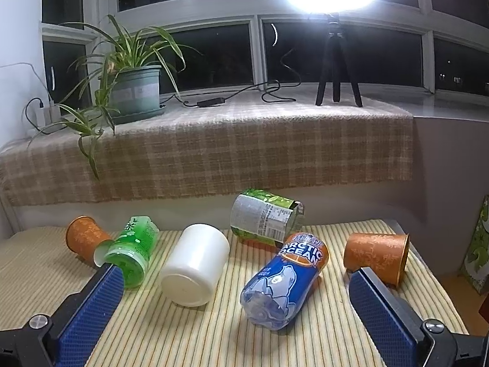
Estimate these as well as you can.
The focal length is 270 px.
From what you can see, is the white cup @ (189,276) too wide to fit between fingers opened to 3 centimetres?
(1) Yes
(2) No
(1)
Does the orange paper cup @ (383,252) have to move left or right to be centred horizontally in the picture?
(1) left
(2) right
(1)
Would a person carrying the orange paper cup @ (383,252) over to the green bottle @ (130,252) have to move it toward the right or the left side of the photo?
(1) right
(2) left
(2)
Against the orange paper cup @ (383,252), is the white cup @ (189,276) positioned right or left in this shot?
(1) left
(2) right
(1)
